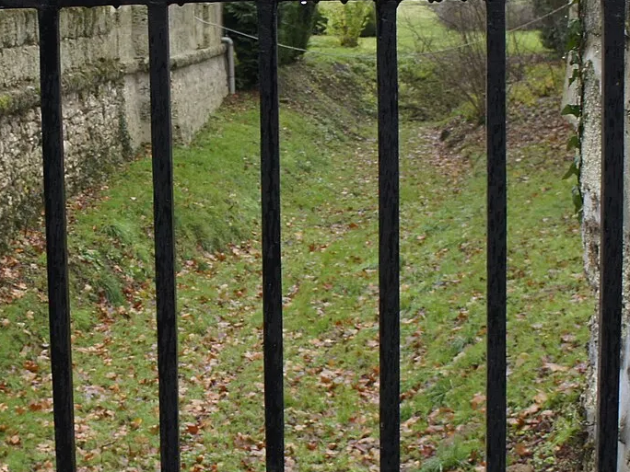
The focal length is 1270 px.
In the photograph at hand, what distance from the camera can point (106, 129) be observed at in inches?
662

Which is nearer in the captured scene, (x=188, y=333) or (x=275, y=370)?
(x=275, y=370)

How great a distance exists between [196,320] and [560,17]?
12.2 meters

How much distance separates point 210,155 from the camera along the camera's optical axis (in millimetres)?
20540

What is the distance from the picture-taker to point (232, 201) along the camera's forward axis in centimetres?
1731

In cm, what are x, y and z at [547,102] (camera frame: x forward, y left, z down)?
(2344, -412, -241)

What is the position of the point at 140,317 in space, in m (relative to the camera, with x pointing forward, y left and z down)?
(11.85, 1.64, 0.77)

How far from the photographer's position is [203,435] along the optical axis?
8.68m

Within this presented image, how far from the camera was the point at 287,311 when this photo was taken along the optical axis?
39.8 ft

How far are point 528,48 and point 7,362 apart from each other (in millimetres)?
19194

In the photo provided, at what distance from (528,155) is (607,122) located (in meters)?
17.7

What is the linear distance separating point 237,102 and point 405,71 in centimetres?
487

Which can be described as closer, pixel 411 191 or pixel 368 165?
pixel 411 191

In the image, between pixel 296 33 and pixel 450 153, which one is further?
pixel 296 33

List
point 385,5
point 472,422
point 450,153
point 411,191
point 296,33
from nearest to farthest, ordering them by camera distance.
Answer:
1. point 385,5
2. point 472,422
3. point 411,191
4. point 450,153
5. point 296,33

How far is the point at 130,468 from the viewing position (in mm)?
7964

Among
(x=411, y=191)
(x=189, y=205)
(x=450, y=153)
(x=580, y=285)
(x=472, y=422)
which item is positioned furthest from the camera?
(x=450, y=153)

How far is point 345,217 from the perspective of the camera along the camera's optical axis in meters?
17.9

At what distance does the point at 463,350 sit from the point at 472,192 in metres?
8.39

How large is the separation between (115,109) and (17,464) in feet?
33.8

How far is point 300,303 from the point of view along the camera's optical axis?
12517mm

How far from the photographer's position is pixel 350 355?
10.7 meters

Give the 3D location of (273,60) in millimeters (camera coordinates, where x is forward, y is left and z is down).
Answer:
(2405, 81, -333)
